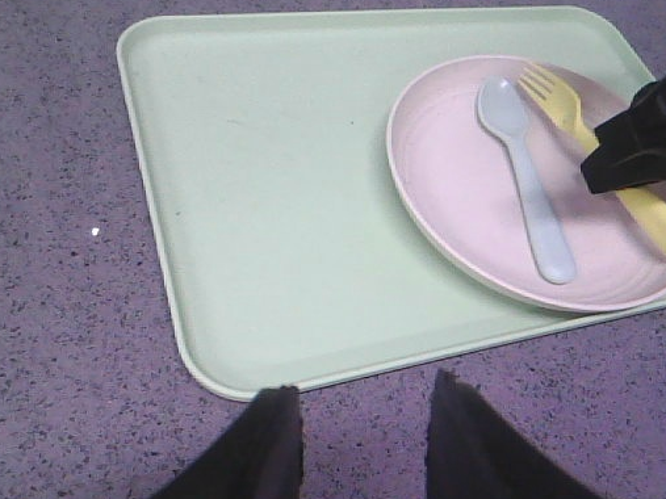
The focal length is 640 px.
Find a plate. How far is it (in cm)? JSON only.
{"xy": [449, 167], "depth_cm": 40.8}
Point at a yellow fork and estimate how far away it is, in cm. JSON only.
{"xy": [555, 96], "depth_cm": 43.2}
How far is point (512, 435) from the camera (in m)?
0.095
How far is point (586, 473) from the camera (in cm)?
32.0
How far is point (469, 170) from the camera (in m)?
0.410
